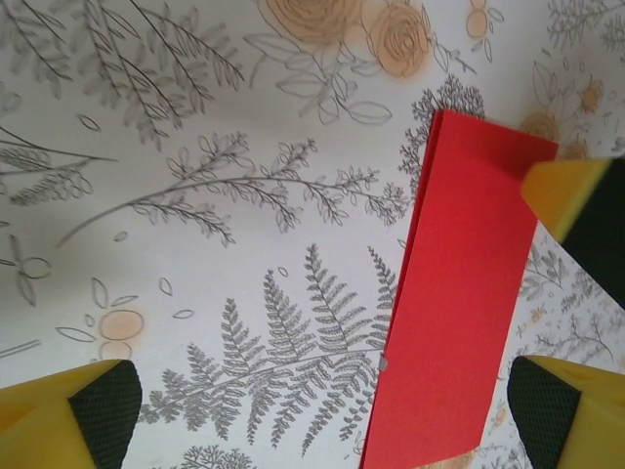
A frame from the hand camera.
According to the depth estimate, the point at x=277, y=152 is 5.3 inches from the camera.
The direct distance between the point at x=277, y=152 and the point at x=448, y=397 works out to 7.0 inches.
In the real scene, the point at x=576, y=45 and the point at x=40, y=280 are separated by 10.3 inches, point to point.
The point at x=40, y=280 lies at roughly 4.3 inches from the camera.
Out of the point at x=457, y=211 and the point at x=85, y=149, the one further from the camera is the point at x=457, y=211.
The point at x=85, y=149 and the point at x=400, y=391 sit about 7.0 inches from each other.
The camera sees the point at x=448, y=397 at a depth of 8.7 inches.
